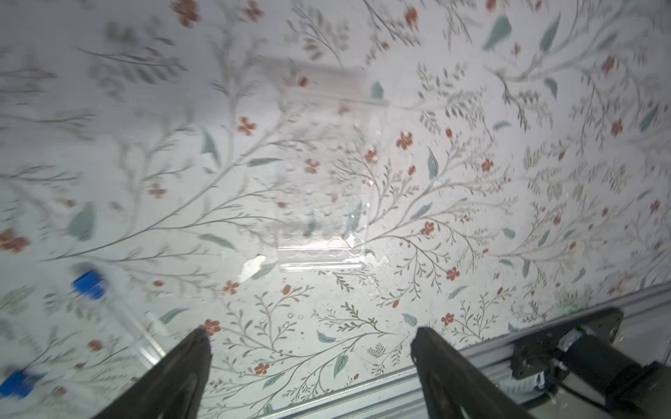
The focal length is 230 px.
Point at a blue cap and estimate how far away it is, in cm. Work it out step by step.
Pixel: (89, 284)
Edges: (83, 275), (99, 298)
Span in the image = sqrt((99 - 83)^2 + (298 - 275)^2) = 28 px
True span: about 2.2 cm
Distance = focal length * true span / span in the image = 230 * 2.2 / 28 = 18.1 cm
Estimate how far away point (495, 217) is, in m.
0.275
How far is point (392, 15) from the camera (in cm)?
19.2
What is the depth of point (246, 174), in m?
0.201
